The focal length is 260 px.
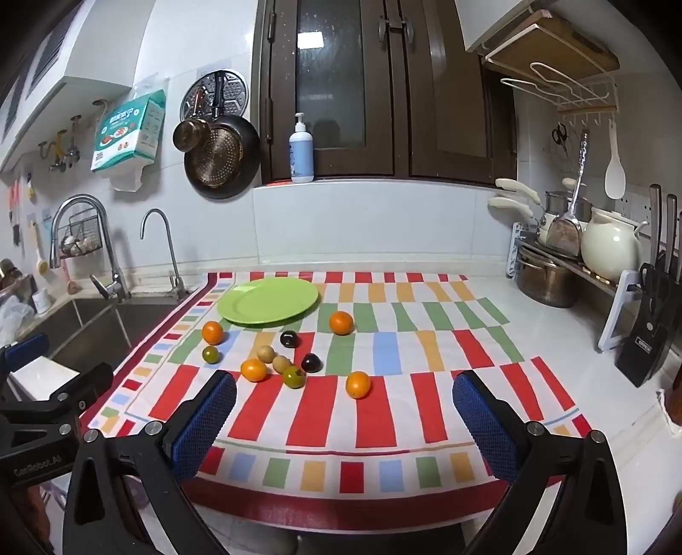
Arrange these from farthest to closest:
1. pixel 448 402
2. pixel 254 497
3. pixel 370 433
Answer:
pixel 448 402 > pixel 370 433 > pixel 254 497

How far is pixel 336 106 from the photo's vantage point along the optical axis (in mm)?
582

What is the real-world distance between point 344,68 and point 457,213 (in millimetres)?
516

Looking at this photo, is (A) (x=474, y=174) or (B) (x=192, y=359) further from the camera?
(A) (x=474, y=174)

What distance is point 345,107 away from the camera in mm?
584

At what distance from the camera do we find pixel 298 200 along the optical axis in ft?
2.03

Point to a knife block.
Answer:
[652,337]

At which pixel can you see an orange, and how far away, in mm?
[357, 384], 303 mm

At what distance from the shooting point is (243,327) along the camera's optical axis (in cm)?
46.3

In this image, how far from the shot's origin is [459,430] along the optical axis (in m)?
0.25

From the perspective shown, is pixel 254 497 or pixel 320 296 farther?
pixel 320 296

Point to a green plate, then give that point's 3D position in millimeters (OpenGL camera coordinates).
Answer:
(269,301), at (-164, -17, -551)

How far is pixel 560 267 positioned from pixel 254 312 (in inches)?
27.39

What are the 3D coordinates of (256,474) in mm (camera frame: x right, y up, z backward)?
(-88, -179, -204)

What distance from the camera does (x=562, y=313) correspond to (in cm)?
46.4

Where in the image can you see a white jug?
(610, 243)

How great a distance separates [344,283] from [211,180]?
432mm

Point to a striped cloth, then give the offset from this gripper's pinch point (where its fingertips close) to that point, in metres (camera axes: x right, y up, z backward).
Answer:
(333, 410), offset (-0.015, -0.102, -0.161)

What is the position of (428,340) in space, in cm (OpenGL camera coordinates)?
(13.7, -7.8, -41.4)

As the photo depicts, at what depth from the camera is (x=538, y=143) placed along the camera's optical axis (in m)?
0.52

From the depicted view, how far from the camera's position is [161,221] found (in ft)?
2.06

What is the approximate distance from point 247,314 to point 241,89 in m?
0.57
